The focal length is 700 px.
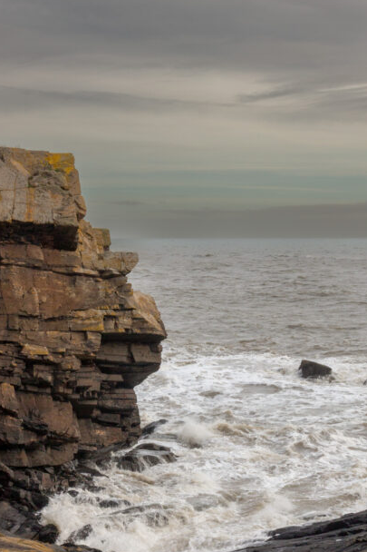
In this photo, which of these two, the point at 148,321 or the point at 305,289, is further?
the point at 305,289

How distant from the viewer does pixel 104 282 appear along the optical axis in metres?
23.7

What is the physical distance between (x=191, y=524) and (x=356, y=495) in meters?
5.15

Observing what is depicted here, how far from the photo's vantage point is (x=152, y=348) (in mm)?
25453

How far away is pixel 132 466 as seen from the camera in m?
24.2

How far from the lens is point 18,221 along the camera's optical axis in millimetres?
20262

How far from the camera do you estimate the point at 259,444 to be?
86.5 ft

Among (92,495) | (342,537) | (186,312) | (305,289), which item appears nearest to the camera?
(342,537)

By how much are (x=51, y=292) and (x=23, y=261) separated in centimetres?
132

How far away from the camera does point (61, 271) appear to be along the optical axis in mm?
22005

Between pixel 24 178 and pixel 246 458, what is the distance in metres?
12.3

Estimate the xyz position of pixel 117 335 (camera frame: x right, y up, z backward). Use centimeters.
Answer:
(-229, -204, -2453)

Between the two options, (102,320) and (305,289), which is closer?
(102,320)

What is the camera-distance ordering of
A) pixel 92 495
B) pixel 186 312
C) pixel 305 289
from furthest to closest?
pixel 305 289, pixel 186 312, pixel 92 495

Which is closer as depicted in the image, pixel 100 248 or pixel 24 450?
pixel 24 450

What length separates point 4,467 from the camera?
2033 centimetres

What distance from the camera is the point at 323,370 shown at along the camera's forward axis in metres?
35.8

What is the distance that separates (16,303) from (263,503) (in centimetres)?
944

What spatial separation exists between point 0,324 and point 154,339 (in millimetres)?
6244

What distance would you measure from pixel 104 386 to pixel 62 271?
5.12m

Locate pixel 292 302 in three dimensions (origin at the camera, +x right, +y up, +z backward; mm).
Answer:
(9986, -2434, -64596)

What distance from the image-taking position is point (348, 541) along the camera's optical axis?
18077 mm

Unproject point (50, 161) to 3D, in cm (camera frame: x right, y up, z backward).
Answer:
(-409, 352, -2142)
